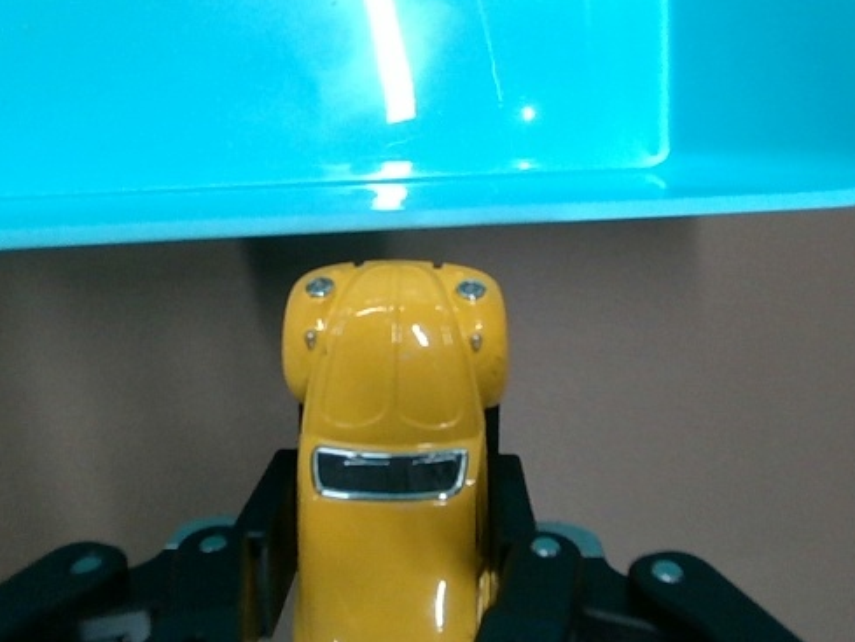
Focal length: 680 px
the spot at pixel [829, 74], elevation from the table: 8.2 centimeters
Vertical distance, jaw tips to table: 9.3 centimeters
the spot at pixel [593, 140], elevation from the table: 0.0 centimeters
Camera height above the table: 25.0 centimeters
